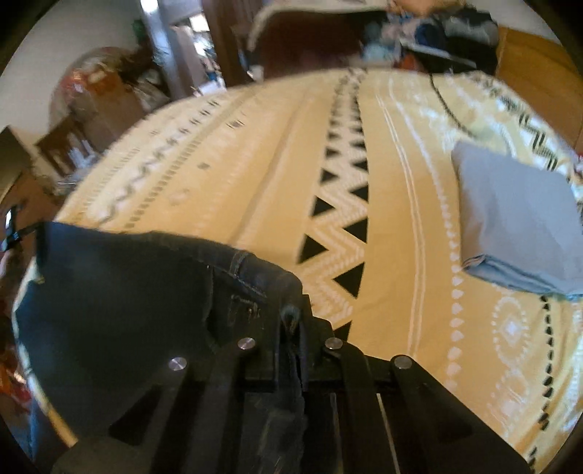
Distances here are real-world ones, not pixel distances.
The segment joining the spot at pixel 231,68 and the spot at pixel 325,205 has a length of 179 cm.
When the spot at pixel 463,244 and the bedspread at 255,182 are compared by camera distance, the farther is the bedspread at 255,182.
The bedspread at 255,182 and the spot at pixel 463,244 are 27 cm apart.
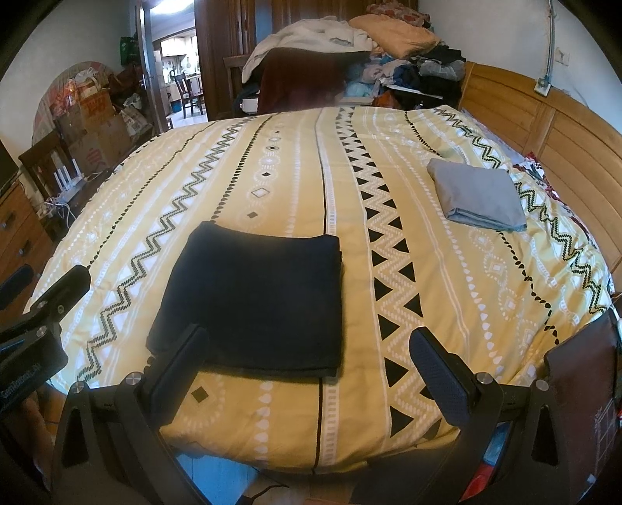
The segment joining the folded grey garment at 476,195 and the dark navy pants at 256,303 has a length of 61 cm.
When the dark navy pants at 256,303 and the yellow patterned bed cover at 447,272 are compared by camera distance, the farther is the yellow patterned bed cover.
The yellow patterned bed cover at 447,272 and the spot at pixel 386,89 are 138 cm apart.
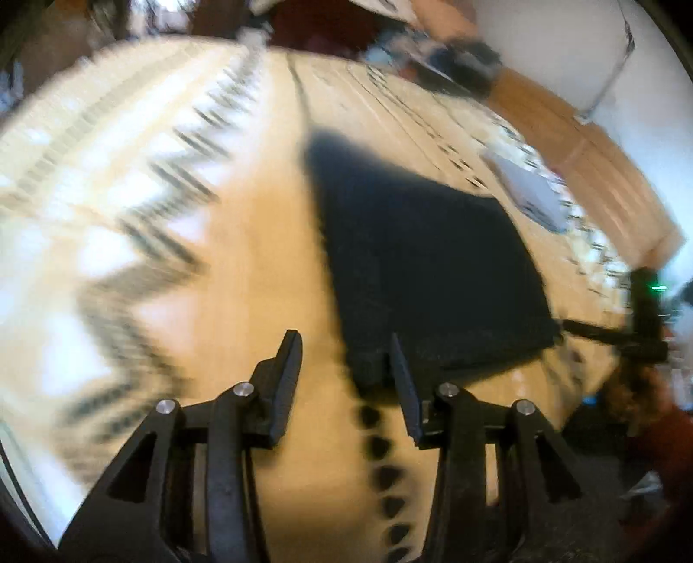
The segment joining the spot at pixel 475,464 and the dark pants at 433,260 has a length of 16 cm.
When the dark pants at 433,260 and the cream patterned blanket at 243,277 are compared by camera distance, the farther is the dark pants.
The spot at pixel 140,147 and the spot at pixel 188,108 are 11 cm apart.
